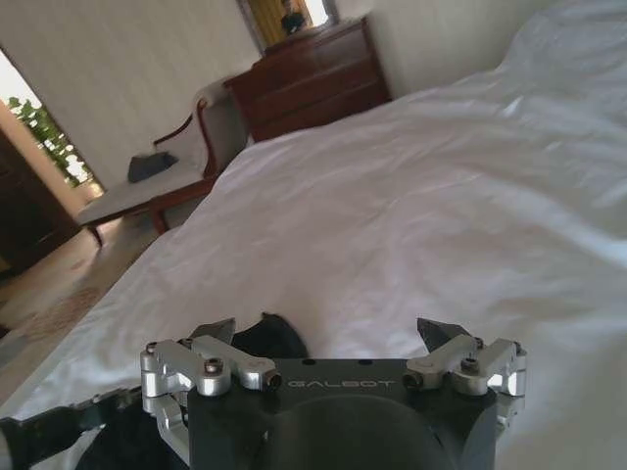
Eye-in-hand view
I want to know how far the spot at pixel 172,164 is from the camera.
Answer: About 3682 millimetres
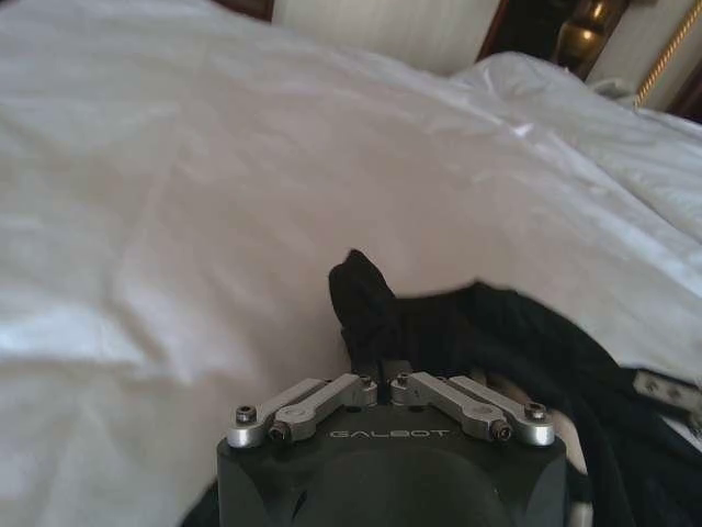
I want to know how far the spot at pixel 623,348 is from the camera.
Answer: About 380 millimetres
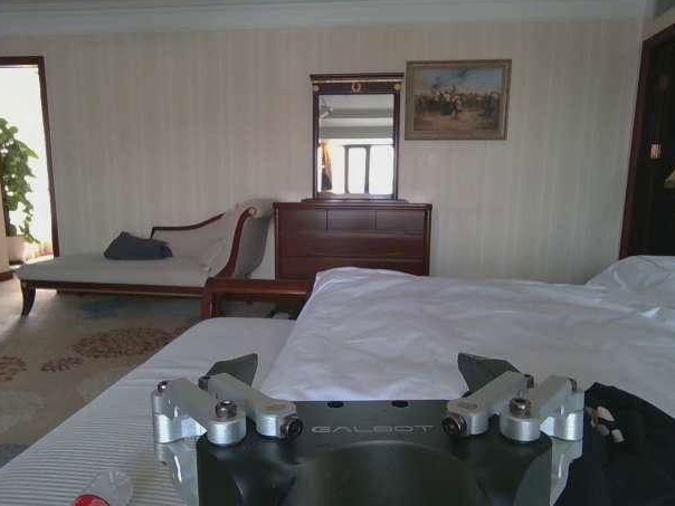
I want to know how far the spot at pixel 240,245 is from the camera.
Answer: About 3090 millimetres
